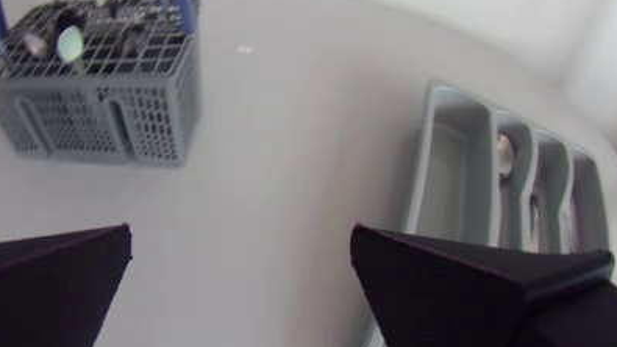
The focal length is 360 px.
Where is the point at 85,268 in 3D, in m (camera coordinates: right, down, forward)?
(-0.052, 0.024, 0.071)

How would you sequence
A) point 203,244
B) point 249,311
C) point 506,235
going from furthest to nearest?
1. point 506,235
2. point 203,244
3. point 249,311

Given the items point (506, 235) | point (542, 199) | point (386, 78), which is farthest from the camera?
point (386, 78)

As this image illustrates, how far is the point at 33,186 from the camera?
0.962ft

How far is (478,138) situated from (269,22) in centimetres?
36.0

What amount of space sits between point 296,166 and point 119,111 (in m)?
0.183

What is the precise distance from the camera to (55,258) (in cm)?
5.8

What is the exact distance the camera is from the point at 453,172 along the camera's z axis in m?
0.394

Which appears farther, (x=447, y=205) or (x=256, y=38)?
(x=256, y=38)

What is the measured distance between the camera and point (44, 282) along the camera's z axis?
54 mm

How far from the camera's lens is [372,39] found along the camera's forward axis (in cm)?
54.3

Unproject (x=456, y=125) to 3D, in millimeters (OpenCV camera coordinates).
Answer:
(190, -56, 421)

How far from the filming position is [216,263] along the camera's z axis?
0.292 meters

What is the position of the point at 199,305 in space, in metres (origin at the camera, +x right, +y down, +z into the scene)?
(-0.085, 0.110, 0.267)

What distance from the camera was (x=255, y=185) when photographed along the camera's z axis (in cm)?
34.7

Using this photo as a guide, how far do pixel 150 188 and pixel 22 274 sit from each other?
0.966 feet

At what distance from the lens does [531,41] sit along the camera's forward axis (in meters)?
0.596

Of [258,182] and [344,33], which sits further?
[344,33]

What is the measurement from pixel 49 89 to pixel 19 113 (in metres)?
0.063

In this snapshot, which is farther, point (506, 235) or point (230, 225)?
point (506, 235)

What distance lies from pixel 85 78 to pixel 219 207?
0.168m

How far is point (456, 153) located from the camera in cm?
41.2

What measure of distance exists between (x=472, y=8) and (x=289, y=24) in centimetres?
37.2
